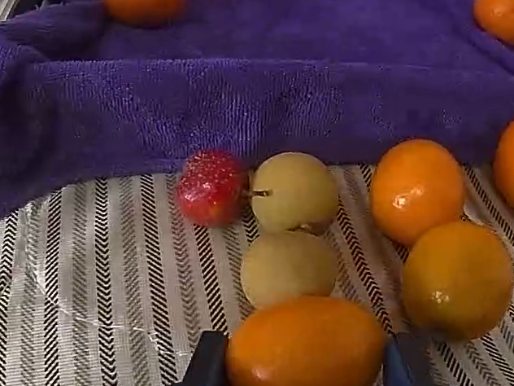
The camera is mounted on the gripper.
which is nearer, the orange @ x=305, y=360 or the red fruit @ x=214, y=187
The orange
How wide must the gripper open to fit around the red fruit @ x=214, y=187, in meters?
Approx. 0.02 m
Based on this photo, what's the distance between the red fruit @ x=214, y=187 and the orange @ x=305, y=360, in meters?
Approx. 0.06 m
